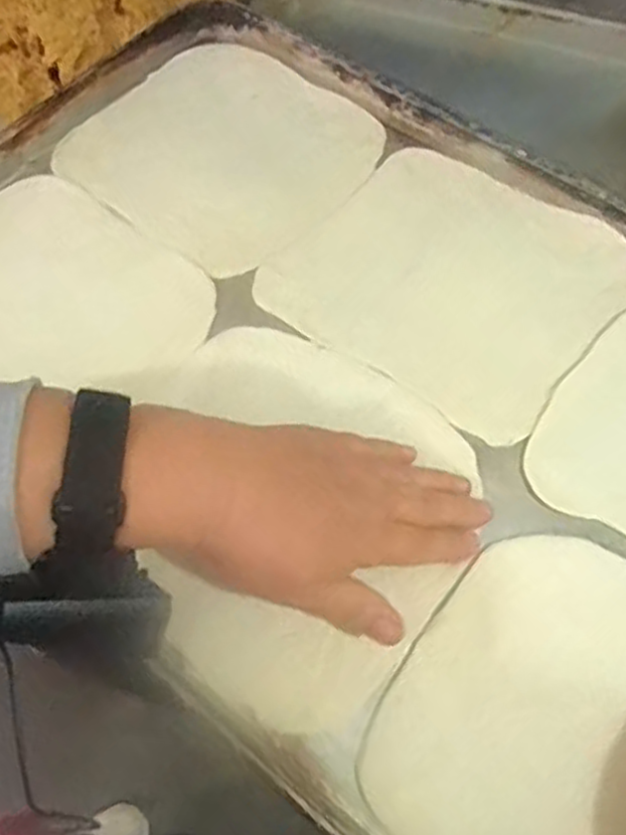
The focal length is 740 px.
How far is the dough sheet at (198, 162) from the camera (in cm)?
52.9
